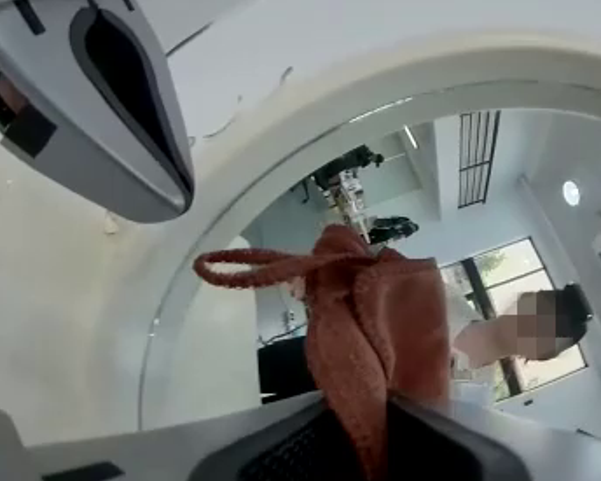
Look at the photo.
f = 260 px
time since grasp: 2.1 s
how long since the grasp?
It has been 2.1 s since the grasp.
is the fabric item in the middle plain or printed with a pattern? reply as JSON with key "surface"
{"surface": "plain"}
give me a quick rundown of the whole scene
A gripper at the bottom edge holds a reddish-brown cloth with a loop in front of a large round opening with a pale rim. Past the rim is a bright white room with windows and a person with dark hair on the right, whose face is pixelated. A grey gripper-like part also shows at the top left.
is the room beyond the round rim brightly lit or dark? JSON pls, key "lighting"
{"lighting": "brightly lit"}
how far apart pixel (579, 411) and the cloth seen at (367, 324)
Approx. 6.951 meters
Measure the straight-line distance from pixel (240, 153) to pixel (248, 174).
Approx. 0.020 meters
